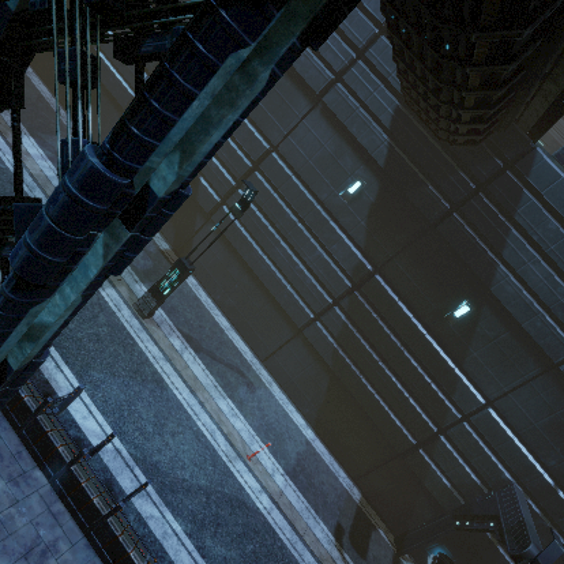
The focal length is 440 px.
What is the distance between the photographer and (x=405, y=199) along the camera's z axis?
52.0 ft

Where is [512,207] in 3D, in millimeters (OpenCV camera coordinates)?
(7157, -2244, 14659)

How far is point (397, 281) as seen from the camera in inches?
635

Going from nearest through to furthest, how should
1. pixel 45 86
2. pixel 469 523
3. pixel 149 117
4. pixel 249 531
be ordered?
pixel 149 117
pixel 249 531
pixel 469 523
pixel 45 86

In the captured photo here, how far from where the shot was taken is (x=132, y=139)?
336 cm

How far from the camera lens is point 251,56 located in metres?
3.81

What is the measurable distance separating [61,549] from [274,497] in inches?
272

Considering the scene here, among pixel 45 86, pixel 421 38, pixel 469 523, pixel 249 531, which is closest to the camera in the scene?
pixel 421 38

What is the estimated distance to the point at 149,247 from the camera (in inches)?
687

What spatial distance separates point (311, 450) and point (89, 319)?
31.5ft

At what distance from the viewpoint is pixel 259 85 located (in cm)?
388

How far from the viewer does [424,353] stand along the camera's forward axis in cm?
1580

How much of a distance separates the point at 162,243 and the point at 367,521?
45.2ft

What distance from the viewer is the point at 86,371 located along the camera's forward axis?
417 inches

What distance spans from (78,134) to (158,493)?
891 cm

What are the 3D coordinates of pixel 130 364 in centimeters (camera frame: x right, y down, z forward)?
(-437, 237, 1198)

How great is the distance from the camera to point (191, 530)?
9.71 m

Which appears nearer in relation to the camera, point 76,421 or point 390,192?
point 76,421

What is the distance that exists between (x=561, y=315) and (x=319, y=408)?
8.77m

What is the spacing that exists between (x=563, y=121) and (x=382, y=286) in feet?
49.5

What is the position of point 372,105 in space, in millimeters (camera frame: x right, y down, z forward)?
(2984, -5900, 15749)

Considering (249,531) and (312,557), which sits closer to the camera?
(249,531)

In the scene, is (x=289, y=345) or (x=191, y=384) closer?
(x=191, y=384)
